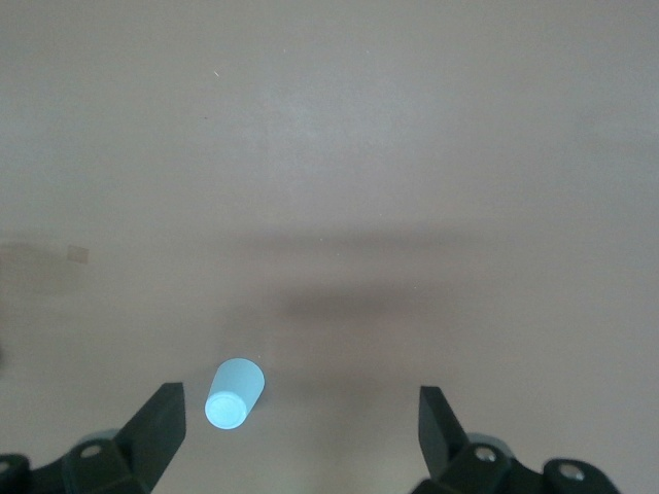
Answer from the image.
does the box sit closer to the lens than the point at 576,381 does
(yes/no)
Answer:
not in view
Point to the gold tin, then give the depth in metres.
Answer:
not in view
Say the depth of the point at 397,278. Measure in metres.
Answer:
0.579 m
Please determine how far apart the point at 150,336 and the point at 391,422 are. Measure in metres.
Answer:
0.395 m
Less than 0.3 m from the camera: is that where the blue cup is? (yes/no)
Answer:
no
